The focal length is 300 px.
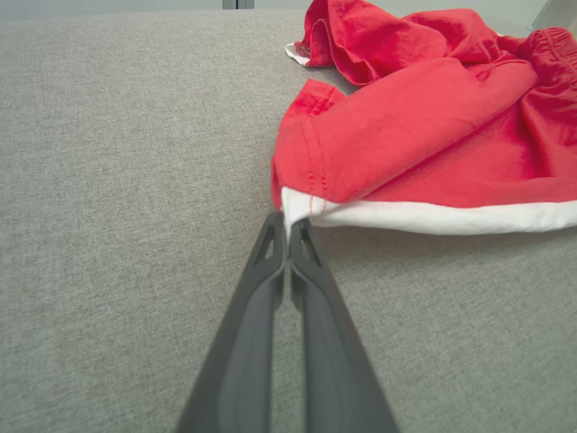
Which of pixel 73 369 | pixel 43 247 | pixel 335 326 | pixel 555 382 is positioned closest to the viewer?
pixel 335 326

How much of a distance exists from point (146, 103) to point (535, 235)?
266 mm

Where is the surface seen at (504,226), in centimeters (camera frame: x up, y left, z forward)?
(-0.5, -11.9, 16.3)

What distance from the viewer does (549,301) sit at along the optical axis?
0.17 m

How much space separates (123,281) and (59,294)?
0.085 ft

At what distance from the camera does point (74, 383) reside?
10.6cm

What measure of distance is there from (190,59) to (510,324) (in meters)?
0.28

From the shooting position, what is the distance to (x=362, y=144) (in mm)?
142

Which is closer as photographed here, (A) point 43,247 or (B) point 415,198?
(A) point 43,247

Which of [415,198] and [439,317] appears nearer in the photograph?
[439,317]

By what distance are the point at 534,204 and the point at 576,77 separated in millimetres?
146

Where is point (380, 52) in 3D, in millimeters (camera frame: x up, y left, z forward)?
(131, -73, 230)

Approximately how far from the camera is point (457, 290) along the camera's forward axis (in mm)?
156

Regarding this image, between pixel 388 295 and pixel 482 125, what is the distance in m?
0.16

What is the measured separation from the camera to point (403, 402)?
0.13m

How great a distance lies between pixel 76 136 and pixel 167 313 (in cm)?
12.4

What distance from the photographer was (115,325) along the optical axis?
11.8 centimetres

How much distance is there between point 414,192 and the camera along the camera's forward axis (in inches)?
6.73

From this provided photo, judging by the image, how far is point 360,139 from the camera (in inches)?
5.62

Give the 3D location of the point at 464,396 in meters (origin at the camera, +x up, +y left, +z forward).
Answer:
(-0.082, -0.080, 0.135)

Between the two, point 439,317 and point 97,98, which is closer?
point 439,317

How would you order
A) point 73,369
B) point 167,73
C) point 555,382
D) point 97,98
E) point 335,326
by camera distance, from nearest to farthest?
point 335,326 → point 73,369 → point 555,382 → point 97,98 → point 167,73

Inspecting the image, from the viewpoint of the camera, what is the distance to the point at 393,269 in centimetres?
15.4
